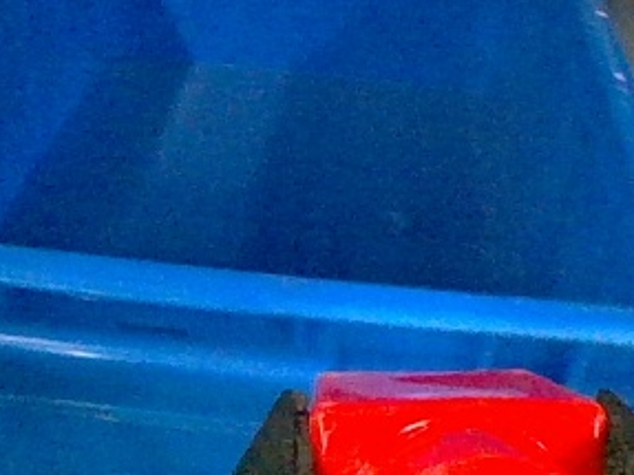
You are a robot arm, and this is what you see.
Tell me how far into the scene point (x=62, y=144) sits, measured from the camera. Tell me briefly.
The depth is 57.6 centimetres.
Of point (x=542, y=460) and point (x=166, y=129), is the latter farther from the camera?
Yes.
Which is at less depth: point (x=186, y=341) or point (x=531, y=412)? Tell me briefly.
I'd say point (x=531, y=412).
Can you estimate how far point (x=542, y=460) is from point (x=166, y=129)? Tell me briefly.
Estimated: 55.6 centimetres.
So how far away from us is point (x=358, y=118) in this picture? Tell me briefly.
Approximately 63.3 centimetres.
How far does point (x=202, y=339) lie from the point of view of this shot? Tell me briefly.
Its depth is about 25.2 centimetres.
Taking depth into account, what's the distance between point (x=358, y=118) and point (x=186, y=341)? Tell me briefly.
The distance is about 40.3 centimetres.
